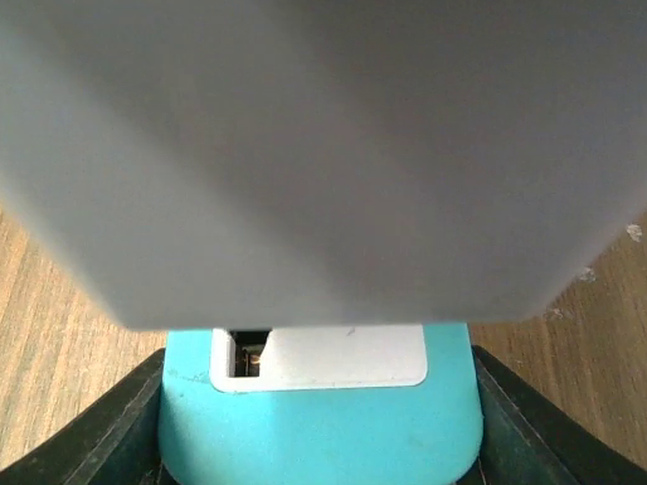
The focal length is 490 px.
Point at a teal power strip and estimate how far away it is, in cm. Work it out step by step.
Pixel: (355, 441)
Opposite edges: (161, 416), (480, 407)
Apparent size = √((480 − 161)² + (416 − 407)²) = 319 px
Real size ≈ 4.3 cm
Distance = focal length × real size ÷ apparent size = 490 × 4.3 ÷ 319 = 6.6 cm
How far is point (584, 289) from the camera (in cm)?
11.2
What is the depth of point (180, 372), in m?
0.076
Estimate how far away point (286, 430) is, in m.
0.071
